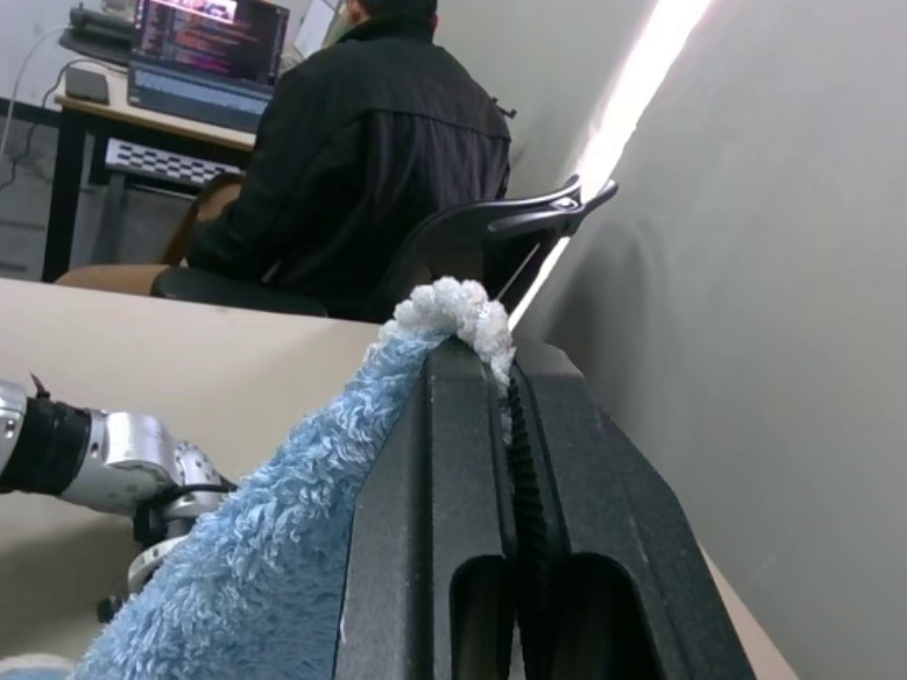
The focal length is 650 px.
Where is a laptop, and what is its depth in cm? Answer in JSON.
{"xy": [207, 43], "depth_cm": 135.8}
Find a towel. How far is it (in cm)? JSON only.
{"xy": [240, 605], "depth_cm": 8.9}
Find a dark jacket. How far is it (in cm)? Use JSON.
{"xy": [380, 133], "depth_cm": 93.3}
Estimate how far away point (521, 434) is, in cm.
7.5
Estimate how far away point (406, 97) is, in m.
0.973
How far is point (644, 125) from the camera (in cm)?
113.0
